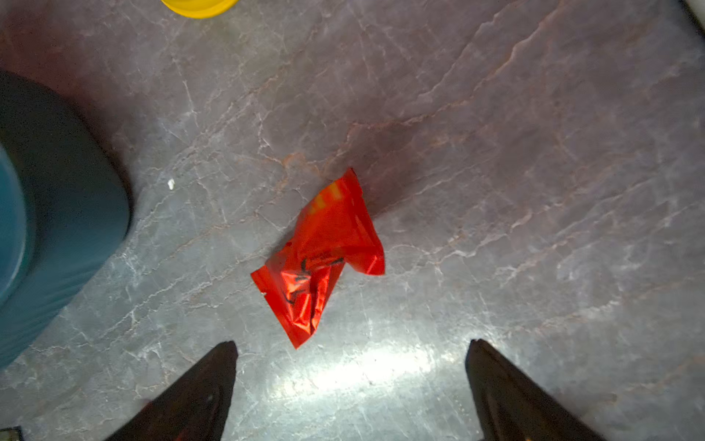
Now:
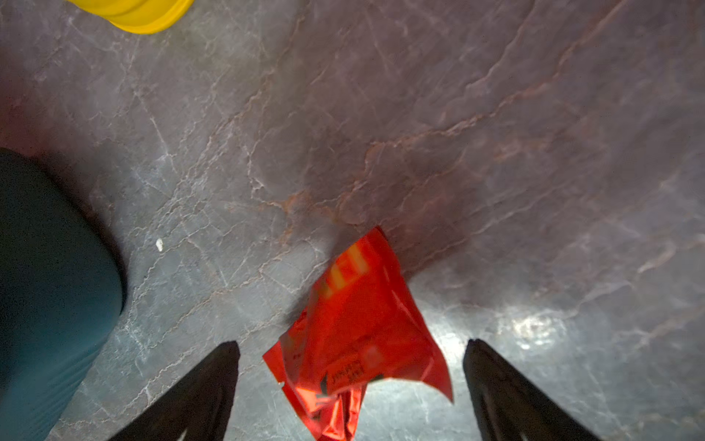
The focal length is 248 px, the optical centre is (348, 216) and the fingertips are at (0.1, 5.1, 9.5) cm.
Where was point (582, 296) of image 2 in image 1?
[479, 242]
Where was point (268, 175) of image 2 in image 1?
[274, 137]
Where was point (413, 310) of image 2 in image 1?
[368, 228]
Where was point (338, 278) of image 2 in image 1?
[320, 202]
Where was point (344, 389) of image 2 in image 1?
[317, 268]
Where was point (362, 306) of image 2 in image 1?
[334, 220]
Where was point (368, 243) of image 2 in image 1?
[343, 181]
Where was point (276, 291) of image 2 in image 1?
[267, 228]
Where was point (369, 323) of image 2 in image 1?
[338, 232]
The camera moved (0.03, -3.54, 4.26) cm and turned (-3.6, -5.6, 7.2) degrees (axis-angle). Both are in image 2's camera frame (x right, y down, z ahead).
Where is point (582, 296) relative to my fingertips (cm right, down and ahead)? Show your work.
Match in image 1: (479, 242)
Lens distortion: small
Without the rotation = (479, 242) rotated by (3.6, 5.6, -7.2) degrees = (513, 208)
Shift in y = 208 - 296 = -88 px
Pixels from centre = 208 - 216 = -8 px
Depth = (focal length * move down - pixels from centre * move ahead) / shift = (248 * (-3.54) - (-8) * 4.26) / (-88) = (-877.92 - (-34.08)) / (-88) = -843.84 / (-88) = 9.6 cm
Right of the camera: about 9.1 cm
Down from the camera: about 2.9 cm
From the fingertips = (right, down, depth) - fingertips = (9.1, 2.9, 9.6) - (0.1, 5.1, 9.5) = (9.0, -2.2, 0.1) cm
Between the fingers? no
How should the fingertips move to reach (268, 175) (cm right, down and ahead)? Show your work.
Match in image 1: (274, 137)
Lens distortion: small, but non-square pixels can throw off triangulation
Depth by eye: about 12.7 cm
Right of the camera = (x - centre x) * depth / focal length = (268 - 348) * 12.7 / 248 = -4.1 cm
Down from the camera = (y - centre y) * depth / focal length = (175 - 216) * 12.7 / 248 = -2.1 cm
From the fingertips = (right, down, depth) - fingertips = (-4.1, -2.1, 12.7) - (0.1, 5.1, 9.5) = (-4.2, -7.2, 3.2) cm
Between the fingers? no
